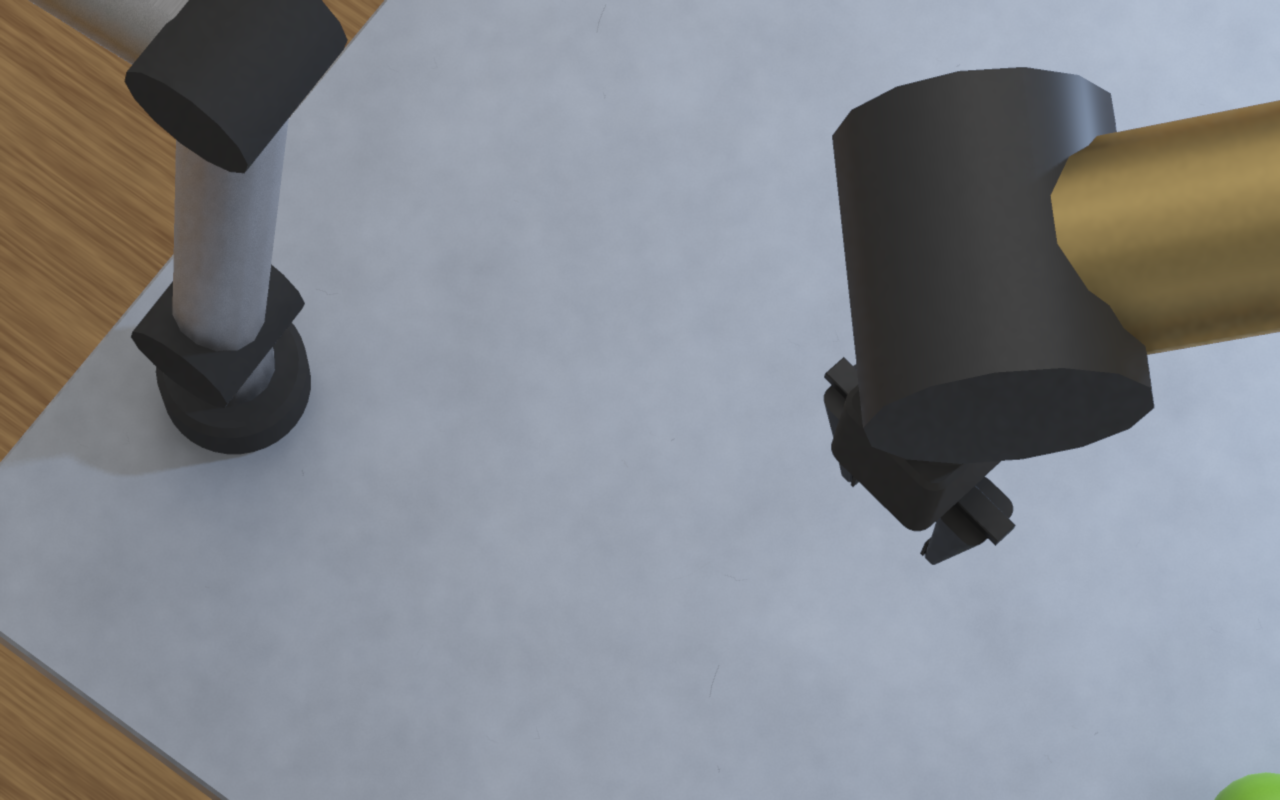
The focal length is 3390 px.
Q1. Could you estimate how far the spot at (1274,149) is from the camera?
A1. 1.15 m.

Q2. Is it the case that the spot at (1180,155) is closer to the camera than the spot at (74,356)? True or false?
A2. True.

Q3. Next: the spot at (526,247) or the spot at (260,279), which is closer to the camera?
A3. The spot at (260,279).

Q4. How far is the spot at (349,702) from where the picture was taken?
A4. 1.71 m.

